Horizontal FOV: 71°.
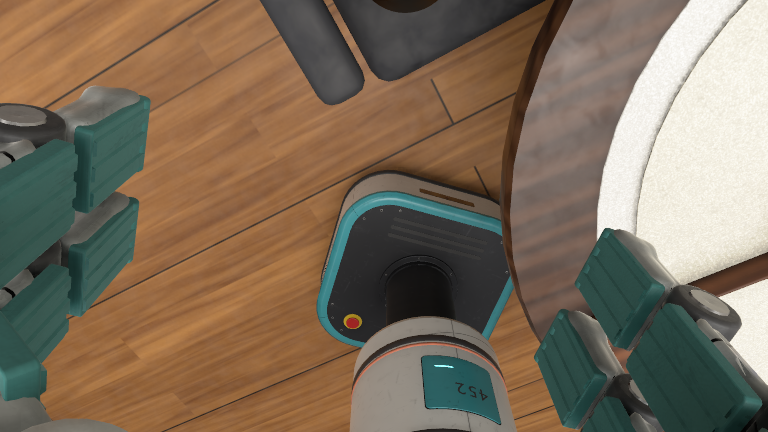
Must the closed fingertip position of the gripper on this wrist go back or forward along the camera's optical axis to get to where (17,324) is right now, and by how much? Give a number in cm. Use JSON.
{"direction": "back", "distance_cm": 5.1}

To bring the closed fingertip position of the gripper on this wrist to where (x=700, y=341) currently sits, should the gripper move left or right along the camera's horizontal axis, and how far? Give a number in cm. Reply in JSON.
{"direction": "right", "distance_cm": 6.6}

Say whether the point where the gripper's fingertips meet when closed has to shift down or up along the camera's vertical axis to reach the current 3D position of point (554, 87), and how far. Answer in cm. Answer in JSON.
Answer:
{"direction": "up", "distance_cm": 13.4}

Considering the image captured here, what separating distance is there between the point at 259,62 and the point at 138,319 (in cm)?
88.9

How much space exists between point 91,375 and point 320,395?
0.74m

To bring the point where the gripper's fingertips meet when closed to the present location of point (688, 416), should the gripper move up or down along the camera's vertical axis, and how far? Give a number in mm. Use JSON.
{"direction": "down", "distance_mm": 31}

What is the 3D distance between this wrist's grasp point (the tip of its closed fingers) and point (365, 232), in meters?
1.13

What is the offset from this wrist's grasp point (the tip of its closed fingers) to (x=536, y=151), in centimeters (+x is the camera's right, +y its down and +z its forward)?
(16.5, -7.5, 41.9)

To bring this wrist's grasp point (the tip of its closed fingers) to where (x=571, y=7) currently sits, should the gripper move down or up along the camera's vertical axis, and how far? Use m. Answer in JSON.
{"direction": "up", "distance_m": 0.201}

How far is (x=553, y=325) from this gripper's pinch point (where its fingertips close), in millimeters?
61

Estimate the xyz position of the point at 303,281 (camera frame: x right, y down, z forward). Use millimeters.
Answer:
(-235, 191, 1584)

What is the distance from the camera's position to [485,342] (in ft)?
3.36

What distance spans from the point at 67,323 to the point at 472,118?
130.4cm

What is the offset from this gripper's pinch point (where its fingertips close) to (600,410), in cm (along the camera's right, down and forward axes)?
(5.6, 3.9, -2.1)

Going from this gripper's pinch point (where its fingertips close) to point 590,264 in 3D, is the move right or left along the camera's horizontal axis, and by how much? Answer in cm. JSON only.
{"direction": "right", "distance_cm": 6.1}

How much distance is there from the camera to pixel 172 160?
1412 mm

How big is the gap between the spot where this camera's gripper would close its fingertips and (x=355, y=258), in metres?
1.17

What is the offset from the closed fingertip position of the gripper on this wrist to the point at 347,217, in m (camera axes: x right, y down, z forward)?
(-0.080, -0.004, 1.120)

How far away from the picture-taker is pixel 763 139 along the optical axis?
1.804ft

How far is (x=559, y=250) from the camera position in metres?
0.62
